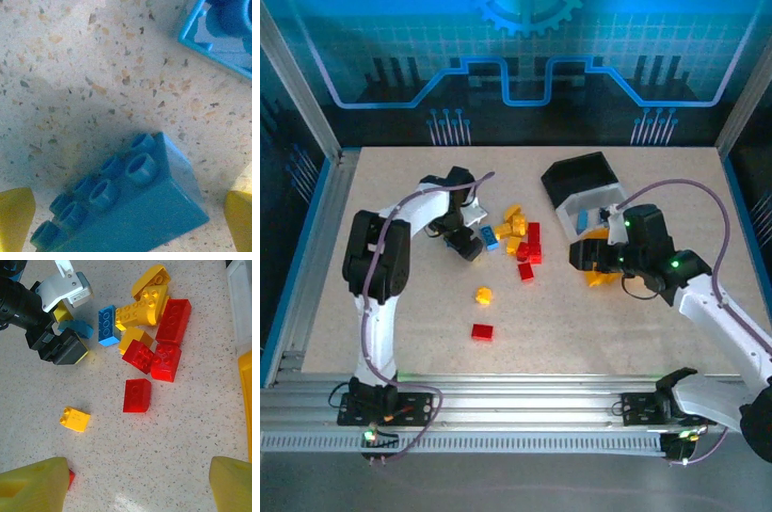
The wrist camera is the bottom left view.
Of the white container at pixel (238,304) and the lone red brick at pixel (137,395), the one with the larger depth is the lone red brick.
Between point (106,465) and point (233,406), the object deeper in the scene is point (106,465).
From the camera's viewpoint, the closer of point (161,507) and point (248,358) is point (248,358).
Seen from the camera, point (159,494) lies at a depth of 266 millimeters.
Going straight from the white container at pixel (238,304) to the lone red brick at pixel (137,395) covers 165 millimeters.
